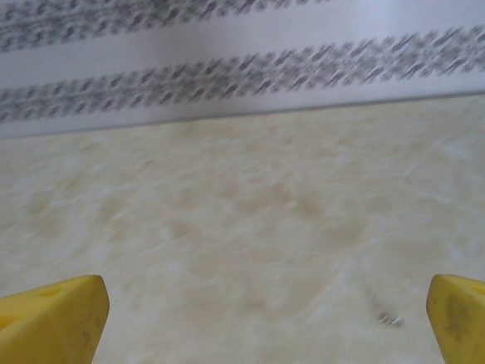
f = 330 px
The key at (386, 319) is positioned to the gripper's right.
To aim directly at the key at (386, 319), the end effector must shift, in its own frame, down.
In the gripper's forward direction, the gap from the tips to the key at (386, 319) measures 13.3 cm.
